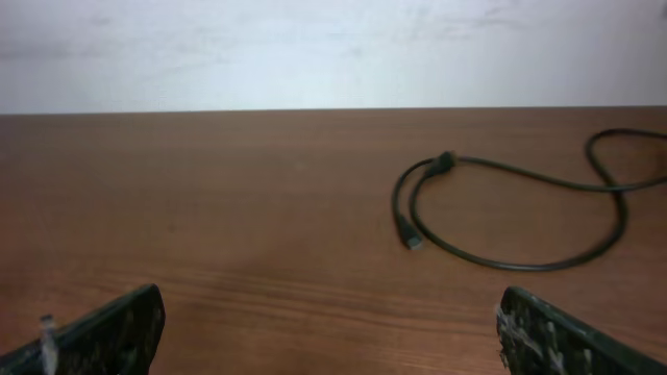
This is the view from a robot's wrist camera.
[request] Is pixel (254, 27) or pixel (97, 266) the nearer one?
[reply] pixel (97, 266)
[request] what is the distance from camera to pixel (22, 63) minus the distance to pixel (201, 280)
Use cm. No need to be exact. Digits only.
[reply] 36
[request] What is the depth value of pixel (279, 241) (cm)? No need to be exact. Digits only.
[reply] 34
[request] distance camera pixel (386, 60)
Use cm. No need to be exact. Digits only.
[reply] 55
[request] What depth would a depth sensor at the camera report for pixel (328, 33) (cm)? No need to be exact. Digits only.
[reply] 54
